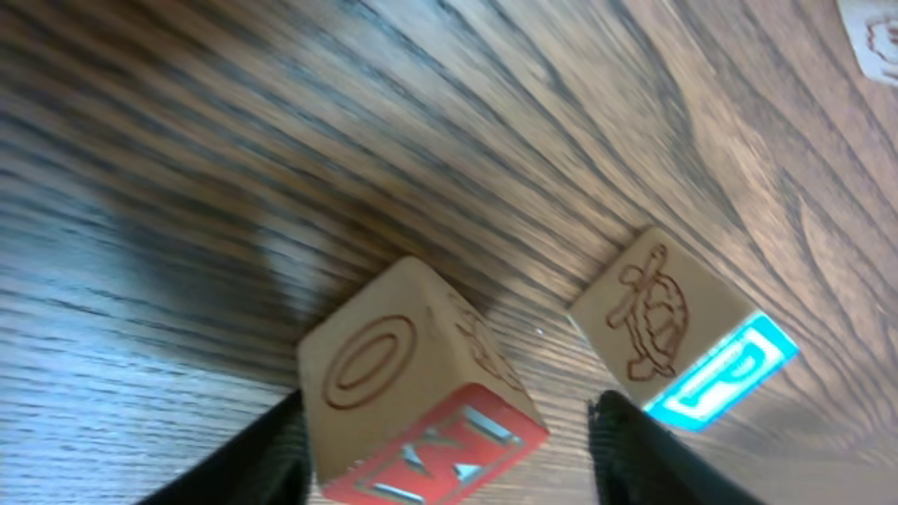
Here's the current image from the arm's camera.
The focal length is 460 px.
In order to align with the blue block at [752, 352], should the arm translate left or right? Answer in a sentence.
With the gripper as reference, the blue block at [752, 352] sits to the right.
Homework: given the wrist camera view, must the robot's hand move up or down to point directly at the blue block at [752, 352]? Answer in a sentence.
To be aimed dead at the blue block at [752, 352], I should move in my camera view up.
